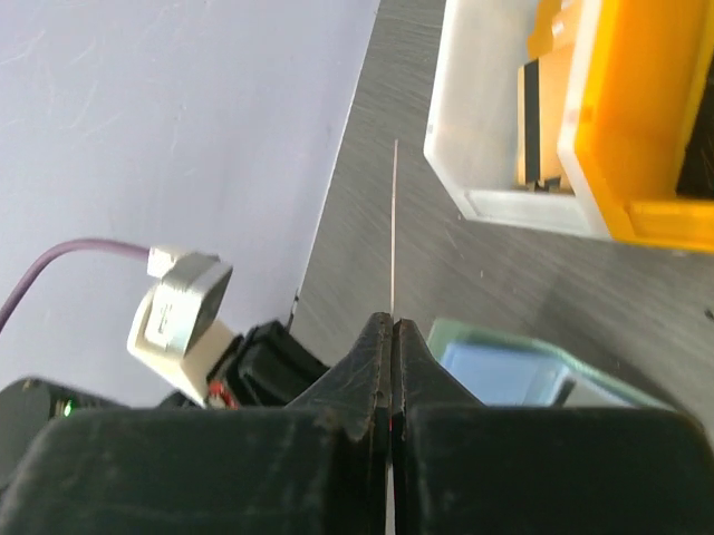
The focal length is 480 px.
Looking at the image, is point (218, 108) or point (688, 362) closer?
point (688, 362)

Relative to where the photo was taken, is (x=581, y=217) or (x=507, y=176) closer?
(x=581, y=217)

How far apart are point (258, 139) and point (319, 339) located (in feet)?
0.871

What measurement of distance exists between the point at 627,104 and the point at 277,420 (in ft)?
0.804

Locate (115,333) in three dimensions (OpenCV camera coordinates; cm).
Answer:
(-32.0, 8.9, 67.3)

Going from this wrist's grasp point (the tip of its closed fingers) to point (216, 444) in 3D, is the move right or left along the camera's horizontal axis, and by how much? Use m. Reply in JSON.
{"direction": "left", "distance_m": 0.021}

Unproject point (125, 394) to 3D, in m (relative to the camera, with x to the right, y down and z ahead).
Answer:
(-0.329, 0.182, 0.720)

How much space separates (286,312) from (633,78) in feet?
2.035

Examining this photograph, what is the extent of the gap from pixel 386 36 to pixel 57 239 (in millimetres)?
440

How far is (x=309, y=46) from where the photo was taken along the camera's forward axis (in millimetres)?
598

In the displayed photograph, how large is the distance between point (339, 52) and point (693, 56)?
454 millimetres

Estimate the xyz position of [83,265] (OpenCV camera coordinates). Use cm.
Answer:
(-32.9, -0.2, 61.4)

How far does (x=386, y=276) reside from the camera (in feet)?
1.617

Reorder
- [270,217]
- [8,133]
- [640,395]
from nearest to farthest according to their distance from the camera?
[640,395] → [8,133] → [270,217]

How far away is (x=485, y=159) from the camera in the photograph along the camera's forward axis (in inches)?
13.21

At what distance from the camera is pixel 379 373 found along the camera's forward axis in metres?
0.093

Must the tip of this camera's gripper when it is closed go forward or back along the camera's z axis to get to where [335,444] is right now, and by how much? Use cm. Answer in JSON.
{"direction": "back", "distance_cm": 11.1}

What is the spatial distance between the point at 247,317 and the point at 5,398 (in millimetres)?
492

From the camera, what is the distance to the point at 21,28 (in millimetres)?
486

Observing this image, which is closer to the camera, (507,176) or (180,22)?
(507,176)

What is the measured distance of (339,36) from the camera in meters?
0.606

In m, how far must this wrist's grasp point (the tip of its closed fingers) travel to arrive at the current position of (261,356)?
0.136

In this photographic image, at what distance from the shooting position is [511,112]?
13.28 inches

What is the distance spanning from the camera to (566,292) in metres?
0.308

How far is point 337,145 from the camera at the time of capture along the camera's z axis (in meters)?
0.602

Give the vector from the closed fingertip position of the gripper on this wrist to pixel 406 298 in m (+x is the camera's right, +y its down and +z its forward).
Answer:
(0.037, 0.012, 0.314)

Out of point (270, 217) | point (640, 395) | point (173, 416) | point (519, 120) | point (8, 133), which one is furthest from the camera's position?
point (270, 217)
